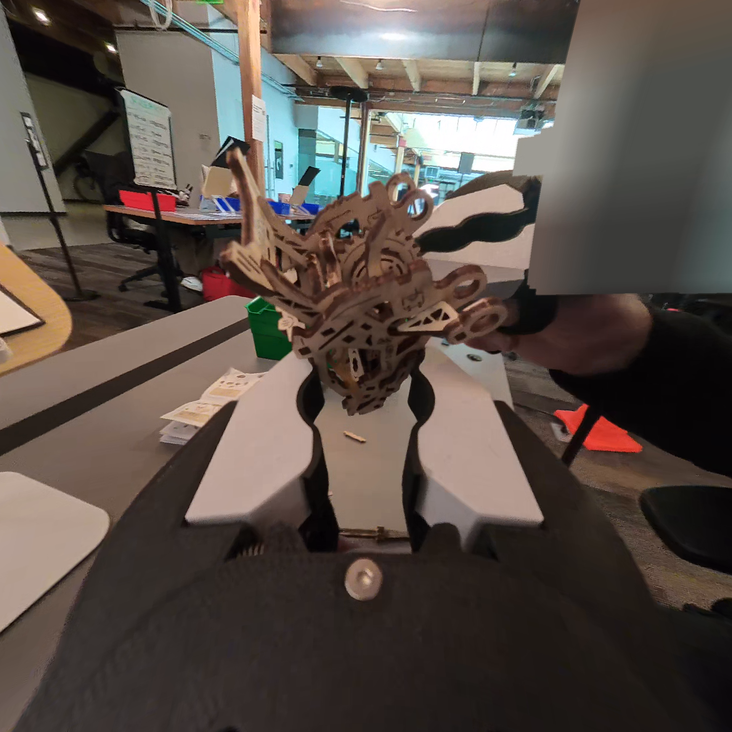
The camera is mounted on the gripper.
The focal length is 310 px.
Seen from the camera, of the spot at pixel [353, 255] and the spot at pixel [76, 309] the further one is the spot at pixel [76, 309].
The spot at pixel [693, 573] lies at roughly 40.5in from the camera.
The spot at pixel [245, 579] is at a depth of 1.9in.
The direct distance between the spot at pixel [589, 478] and the spot at pixel [76, 309] works out to 135.8in.
From where the picture was taken, the spot at pixel [521, 235] is about 5.6in away.
Along the camera's viewing axis, the spot at pixel [307, 225] is 142.0in out.
From where the picture was taken, the spot at pixel [589, 478] is about 53.8in away.
Going straight from the spot at pixel [353, 255] to the spot at pixel [307, 225] covers 154.2in.
